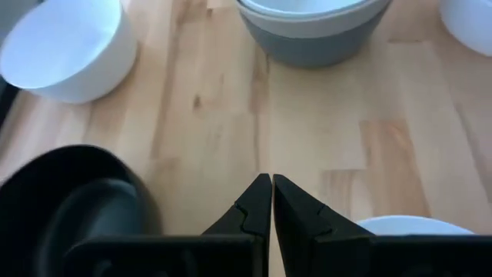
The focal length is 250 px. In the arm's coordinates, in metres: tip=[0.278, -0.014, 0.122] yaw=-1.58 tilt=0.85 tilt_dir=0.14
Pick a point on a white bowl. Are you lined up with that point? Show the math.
White bowl: at (69, 53)
Where the gripper would land if it went straight down: (284, 229)
Offset right in the picture ≈ -0.289 m
Offset up in the picture ≈ 0.244 m
Picture right, in the arm's axes = (cos(yaw), sin(yaw)) = (cos(-1.58), sin(-1.58)) = (-0.009, -1.000)
Picture up, in the arm's axes = (-sin(yaw), cos(yaw)) = (1.000, -0.009)
Move = offset right × picture right + offset up × picture up = -0.289 × (-0.009, -1.000) + 0.244 × (1.000, -0.009) = (0.247, 0.287) m
New position = tip + move = (0.278, -0.014) + (0.247, 0.287) = (0.525, 0.273) m
Length of the move = √(0.247² + 0.287²) = 0.379 m
Lined up (within 0.02 m)? 0.379 ≥ 0.02, so no
